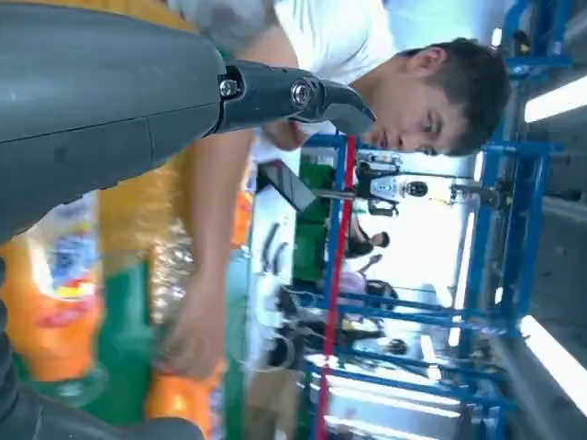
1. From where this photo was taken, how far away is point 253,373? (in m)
Point 253,373 appears at a camera distance of 0.943 metres.
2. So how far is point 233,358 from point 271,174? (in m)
The distance separating point 233,358 and point 271,174 is roughly 0.415 metres.
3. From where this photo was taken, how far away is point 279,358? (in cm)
The depth of point 279,358 is 104.2 centimetres.
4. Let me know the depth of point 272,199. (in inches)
Point 272,199 has a depth from the camera of 40.1 inches.
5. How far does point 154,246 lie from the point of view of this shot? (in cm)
The distance from the camera to point 154,246 is 49.6 centimetres.
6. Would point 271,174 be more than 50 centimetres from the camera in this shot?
yes
